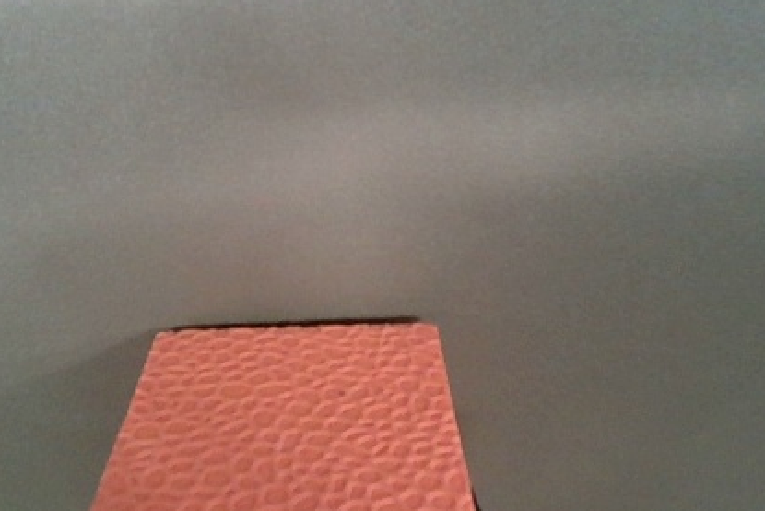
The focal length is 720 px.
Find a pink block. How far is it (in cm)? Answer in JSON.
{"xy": [282, 491], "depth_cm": 11.1}
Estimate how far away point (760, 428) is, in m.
0.17
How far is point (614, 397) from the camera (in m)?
0.17
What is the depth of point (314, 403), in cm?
12.9
